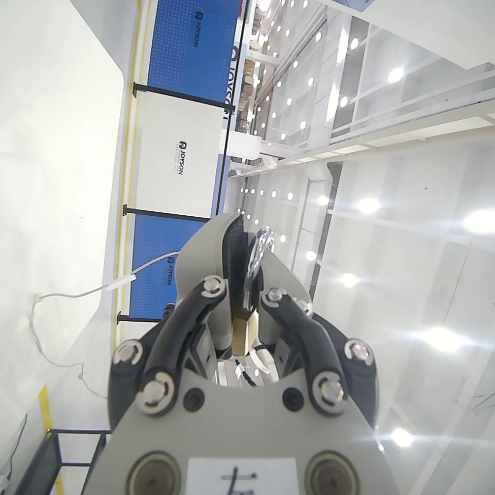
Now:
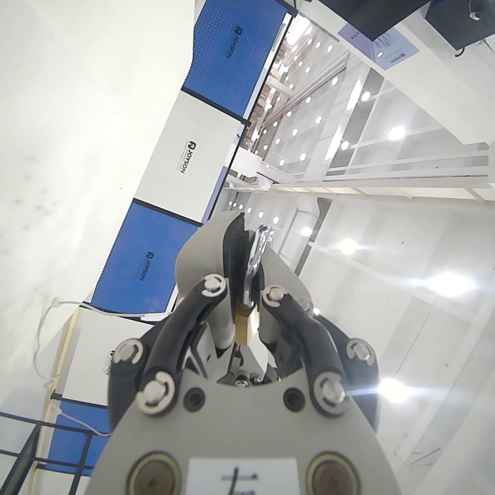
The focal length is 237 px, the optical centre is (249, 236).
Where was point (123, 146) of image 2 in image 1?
[56, 184]
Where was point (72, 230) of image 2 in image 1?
[26, 273]
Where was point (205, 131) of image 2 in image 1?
[192, 127]
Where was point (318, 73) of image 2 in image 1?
[299, 32]
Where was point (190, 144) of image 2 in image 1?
[181, 144]
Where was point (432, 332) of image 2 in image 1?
[473, 274]
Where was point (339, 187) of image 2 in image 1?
[347, 147]
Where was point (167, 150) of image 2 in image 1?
[161, 156]
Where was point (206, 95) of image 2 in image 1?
[183, 90]
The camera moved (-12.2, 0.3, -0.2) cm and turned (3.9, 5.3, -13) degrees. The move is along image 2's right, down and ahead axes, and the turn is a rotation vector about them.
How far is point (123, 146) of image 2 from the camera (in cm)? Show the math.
Match in image 1: (56, 184)
Lens distortion: too large to triangulate
Depth by eye ≈ 32.3 cm
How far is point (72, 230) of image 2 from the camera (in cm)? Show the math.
Match in image 1: (26, 273)
Lens distortion: too large to triangulate
Depth by eye ≈ 26.9 cm
